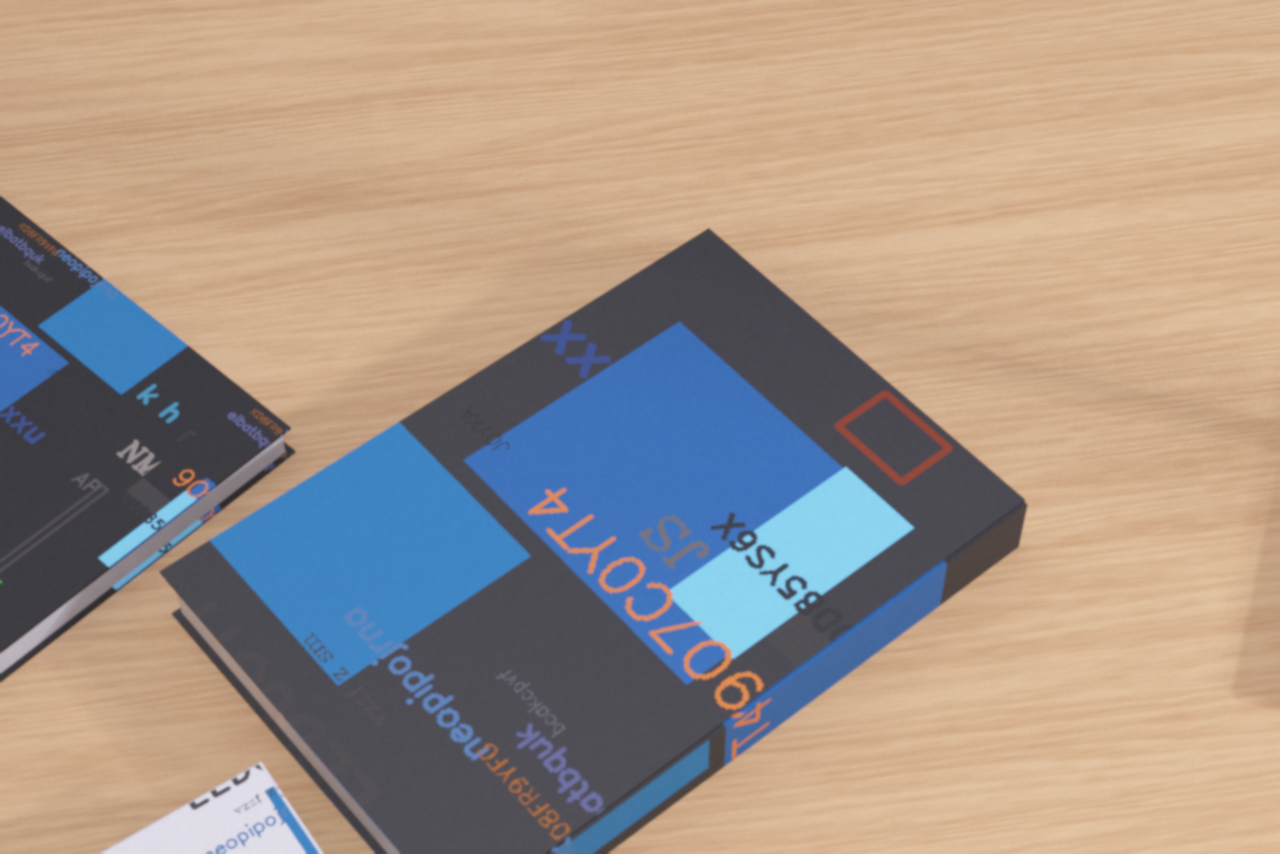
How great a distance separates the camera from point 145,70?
0.69m

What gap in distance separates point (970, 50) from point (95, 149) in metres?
0.26

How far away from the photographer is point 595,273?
0.64 metres

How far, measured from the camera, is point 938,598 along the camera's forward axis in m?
0.56

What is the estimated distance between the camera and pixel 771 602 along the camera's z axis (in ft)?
1.79

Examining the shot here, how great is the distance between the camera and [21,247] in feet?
2.06

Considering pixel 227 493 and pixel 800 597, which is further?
pixel 227 493

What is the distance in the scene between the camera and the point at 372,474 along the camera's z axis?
57.1 centimetres

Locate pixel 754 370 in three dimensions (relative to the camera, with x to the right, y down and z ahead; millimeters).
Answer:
(29, -14, 590)

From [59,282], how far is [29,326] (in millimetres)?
16

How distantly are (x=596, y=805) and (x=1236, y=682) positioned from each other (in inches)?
6.21

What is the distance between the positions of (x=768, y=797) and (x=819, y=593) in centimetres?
4.9

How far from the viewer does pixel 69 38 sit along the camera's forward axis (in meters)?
0.69

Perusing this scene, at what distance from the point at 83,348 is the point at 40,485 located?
4.4 centimetres

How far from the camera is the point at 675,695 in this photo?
1.744ft

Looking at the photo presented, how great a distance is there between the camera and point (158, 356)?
0.60 meters

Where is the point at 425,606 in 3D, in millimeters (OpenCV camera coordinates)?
(-50, 42, 547)

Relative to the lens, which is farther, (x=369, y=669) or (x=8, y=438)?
(x=8, y=438)

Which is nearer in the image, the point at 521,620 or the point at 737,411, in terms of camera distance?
the point at 521,620

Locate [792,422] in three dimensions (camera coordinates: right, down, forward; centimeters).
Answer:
(3.8, -0.1, 58.0)

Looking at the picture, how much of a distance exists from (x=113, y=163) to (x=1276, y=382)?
32.5 centimetres
